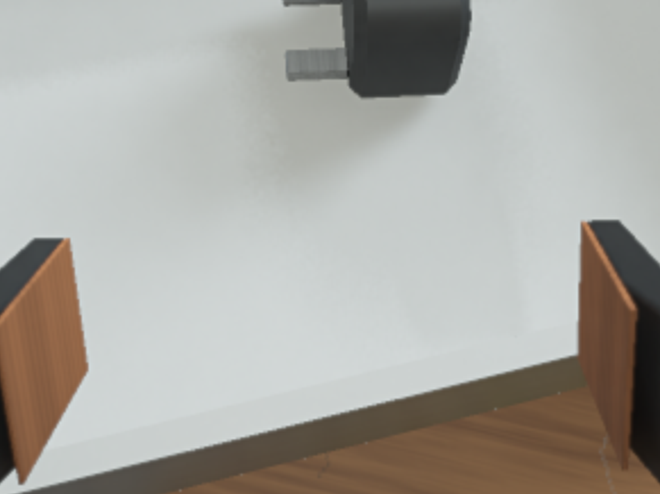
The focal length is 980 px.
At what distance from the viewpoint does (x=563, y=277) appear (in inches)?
8.78

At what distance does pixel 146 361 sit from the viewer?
21.4 cm

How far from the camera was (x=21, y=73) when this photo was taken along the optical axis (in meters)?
0.240

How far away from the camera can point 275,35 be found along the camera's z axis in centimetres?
24.6

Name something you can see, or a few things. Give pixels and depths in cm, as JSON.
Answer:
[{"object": "tray", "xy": [316, 216], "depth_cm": 22.7}, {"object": "plug", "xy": [388, 1], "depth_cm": 20.7}]

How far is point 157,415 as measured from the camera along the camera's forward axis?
0.209 meters

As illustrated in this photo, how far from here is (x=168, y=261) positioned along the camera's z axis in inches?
8.75
